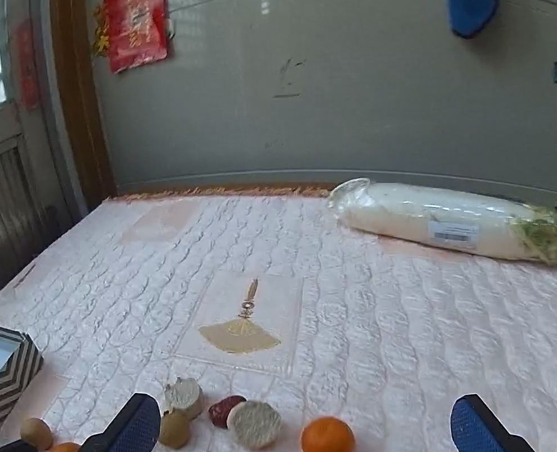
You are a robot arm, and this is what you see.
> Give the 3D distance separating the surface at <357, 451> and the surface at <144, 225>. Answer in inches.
18.1 in.
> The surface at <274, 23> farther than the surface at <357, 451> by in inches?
16.7 in.
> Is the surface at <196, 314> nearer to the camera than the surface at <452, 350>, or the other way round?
The surface at <452, 350>.
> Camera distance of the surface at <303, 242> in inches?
16.8 in.
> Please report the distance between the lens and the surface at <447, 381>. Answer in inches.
8.6 in.
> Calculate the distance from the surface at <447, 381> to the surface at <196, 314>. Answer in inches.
9.2 in.
